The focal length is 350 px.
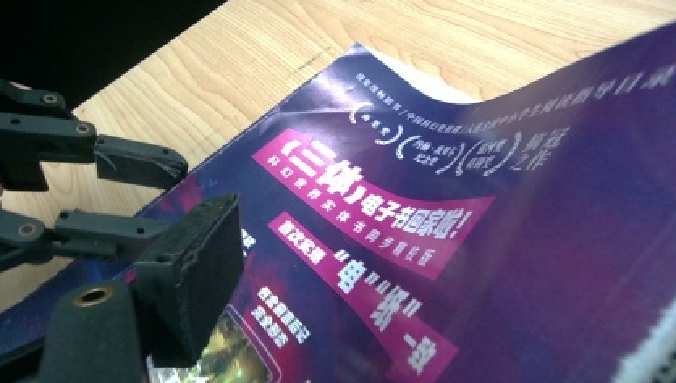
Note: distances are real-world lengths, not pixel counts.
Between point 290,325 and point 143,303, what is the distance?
75 mm

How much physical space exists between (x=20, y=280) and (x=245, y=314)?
0.596 feet

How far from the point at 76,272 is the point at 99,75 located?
3.849 ft

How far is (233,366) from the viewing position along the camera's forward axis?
0.412 feet

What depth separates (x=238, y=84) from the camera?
0.263 m

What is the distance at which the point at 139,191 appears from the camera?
0.233 metres

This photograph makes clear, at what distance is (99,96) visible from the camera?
31.1 centimetres

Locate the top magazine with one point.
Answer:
(513, 209)

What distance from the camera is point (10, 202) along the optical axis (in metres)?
0.258

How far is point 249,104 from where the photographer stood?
248 millimetres

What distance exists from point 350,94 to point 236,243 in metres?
0.122

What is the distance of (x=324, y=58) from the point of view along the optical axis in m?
0.252

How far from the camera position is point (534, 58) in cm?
20.2

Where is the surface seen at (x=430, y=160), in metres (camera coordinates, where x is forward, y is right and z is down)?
(0.155, 0.041, -0.014)

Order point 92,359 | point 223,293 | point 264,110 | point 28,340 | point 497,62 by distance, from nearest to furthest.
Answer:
1. point 92,359
2. point 223,293
3. point 28,340
4. point 497,62
5. point 264,110

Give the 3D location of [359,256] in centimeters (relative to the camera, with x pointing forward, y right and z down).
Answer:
(13.9, 0.9, 2.6)

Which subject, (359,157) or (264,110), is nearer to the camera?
(359,157)

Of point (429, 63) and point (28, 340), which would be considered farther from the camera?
point (429, 63)
